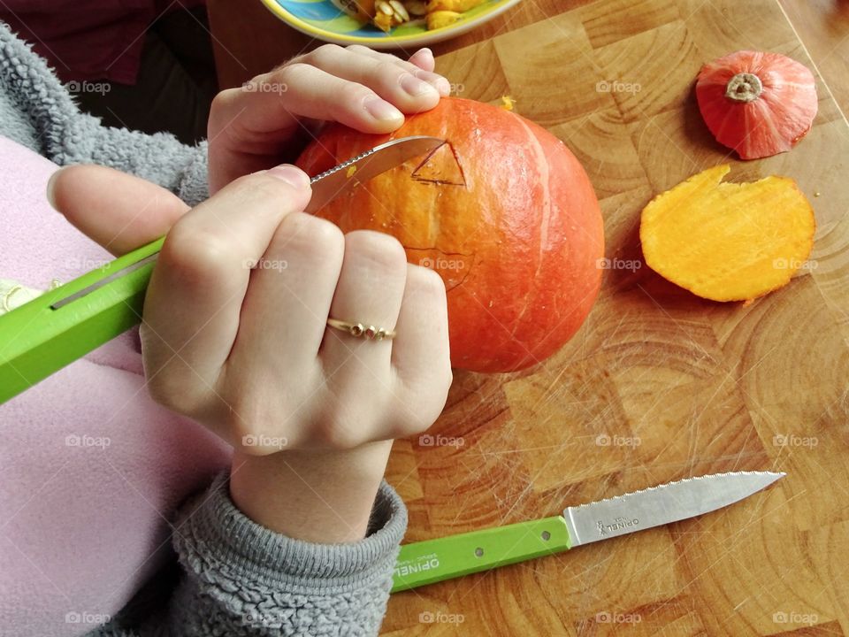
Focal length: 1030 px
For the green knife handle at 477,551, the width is 17 millimeters.
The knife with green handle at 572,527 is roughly 17 millimeters across.
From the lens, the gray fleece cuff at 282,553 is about 371 millimeters away.
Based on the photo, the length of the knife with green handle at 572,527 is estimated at 177 millimeters.
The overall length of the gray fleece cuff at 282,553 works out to 81 millimeters.
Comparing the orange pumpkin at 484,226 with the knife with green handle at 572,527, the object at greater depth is the knife with green handle.
